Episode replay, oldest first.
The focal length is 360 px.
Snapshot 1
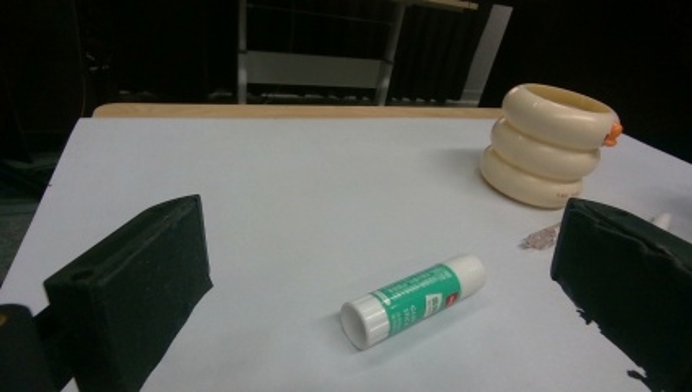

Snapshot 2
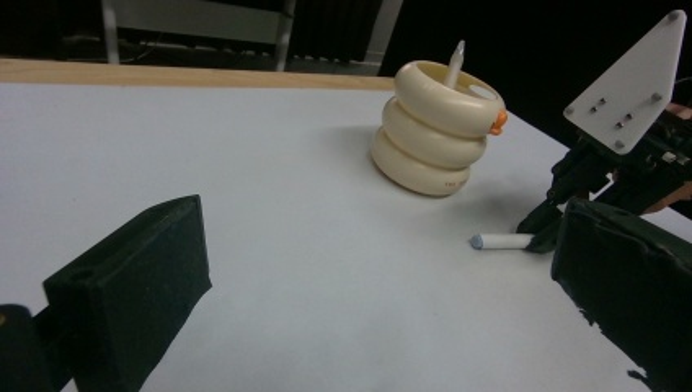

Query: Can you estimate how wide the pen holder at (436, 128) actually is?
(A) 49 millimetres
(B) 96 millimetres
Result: B
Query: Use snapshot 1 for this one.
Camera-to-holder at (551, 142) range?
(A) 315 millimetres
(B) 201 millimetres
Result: A
